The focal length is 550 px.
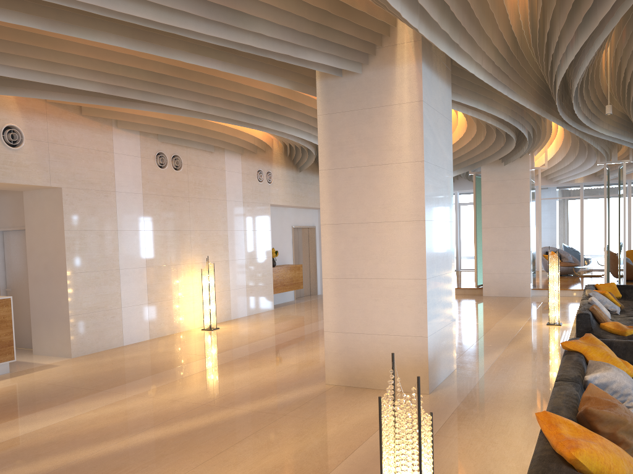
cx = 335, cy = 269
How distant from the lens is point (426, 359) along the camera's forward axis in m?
5.89

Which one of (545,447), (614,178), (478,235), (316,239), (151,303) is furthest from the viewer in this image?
(614,178)

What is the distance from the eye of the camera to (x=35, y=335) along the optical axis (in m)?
8.71

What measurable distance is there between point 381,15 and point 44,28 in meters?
3.11

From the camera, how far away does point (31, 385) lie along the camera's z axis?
6.81 m

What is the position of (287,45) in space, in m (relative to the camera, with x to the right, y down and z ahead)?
(-0.47, -2.16, 5.29)

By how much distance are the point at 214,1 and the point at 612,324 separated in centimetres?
637

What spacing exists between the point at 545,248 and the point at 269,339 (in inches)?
520

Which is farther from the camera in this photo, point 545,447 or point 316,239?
point 316,239

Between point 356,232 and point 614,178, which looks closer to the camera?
point 356,232

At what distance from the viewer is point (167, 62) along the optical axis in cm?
647

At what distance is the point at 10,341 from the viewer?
296 inches

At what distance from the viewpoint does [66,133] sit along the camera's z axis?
8305 mm

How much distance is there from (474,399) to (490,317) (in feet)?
19.0

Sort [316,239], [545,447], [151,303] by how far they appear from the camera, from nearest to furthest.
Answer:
[545,447] → [151,303] → [316,239]

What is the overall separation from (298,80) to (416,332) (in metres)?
3.27

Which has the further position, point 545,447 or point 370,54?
point 370,54

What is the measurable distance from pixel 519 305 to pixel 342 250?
26.1 feet

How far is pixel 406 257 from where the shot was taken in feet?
19.4

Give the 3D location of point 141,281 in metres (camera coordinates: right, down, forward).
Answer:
(-3.41, 0.23, 9.65)

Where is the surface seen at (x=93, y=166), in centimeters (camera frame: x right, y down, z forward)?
(-386, -162, 874)

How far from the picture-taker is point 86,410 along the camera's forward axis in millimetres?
5718

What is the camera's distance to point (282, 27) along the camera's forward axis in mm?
5120
